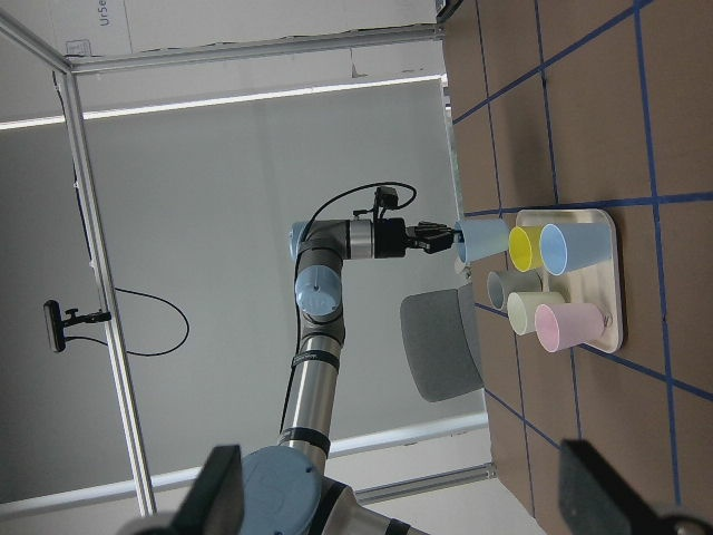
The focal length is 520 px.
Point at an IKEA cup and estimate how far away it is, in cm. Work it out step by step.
Pixel: (570, 245)
Endpoints: (575, 223), (575, 269)
Size in the image = 269 − 223 = 46 px
Real size ≈ 6.6 cm
Distance from the camera = focal length × real size ÷ size in the image = 520 × 6.6 ÷ 46 = 74.6 cm
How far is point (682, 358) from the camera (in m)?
0.65
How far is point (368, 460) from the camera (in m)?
2.54
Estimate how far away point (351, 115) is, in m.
2.50
